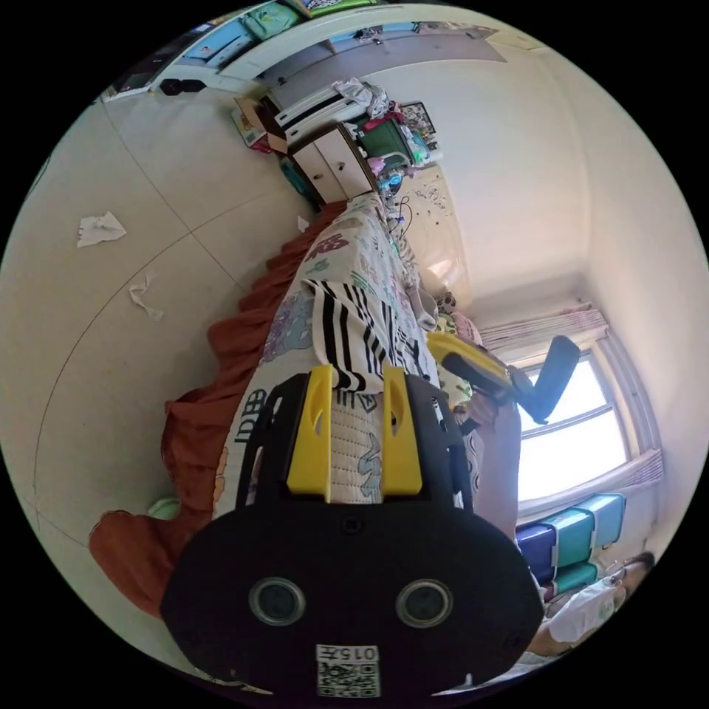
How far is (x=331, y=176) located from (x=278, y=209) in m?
0.51

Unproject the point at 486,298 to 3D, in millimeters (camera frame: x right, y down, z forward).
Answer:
(1670, -829, 2377)

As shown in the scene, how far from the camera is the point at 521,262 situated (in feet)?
6.13

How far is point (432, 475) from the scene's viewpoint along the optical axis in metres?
0.06

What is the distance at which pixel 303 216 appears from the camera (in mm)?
1209

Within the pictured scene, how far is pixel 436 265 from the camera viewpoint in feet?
6.91

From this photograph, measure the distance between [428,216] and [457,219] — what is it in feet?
1.03

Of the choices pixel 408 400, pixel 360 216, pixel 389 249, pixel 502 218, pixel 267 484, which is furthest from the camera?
pixel 502 218

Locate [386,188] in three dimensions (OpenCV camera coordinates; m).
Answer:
(0.208, -1.351, 1.287)

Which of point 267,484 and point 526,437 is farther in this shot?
point 526,437

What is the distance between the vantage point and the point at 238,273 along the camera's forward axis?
705 mm

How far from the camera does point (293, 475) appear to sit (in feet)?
0.21

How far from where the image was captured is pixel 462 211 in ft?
5.25

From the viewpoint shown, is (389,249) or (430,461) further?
(389,249)

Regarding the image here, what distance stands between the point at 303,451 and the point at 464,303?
9.454ft

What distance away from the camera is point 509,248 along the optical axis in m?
1.78

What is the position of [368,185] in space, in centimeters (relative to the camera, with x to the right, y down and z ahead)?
(5.7, -124.0, 115.7)

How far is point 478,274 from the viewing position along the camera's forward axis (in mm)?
2123

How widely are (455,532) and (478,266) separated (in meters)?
2.69

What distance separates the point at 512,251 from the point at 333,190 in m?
2.03

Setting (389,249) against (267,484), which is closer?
(267,484)

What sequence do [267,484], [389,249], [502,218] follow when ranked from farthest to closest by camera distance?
[502,218] > [389,249] > [267,484]

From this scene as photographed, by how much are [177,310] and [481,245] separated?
2584 mm
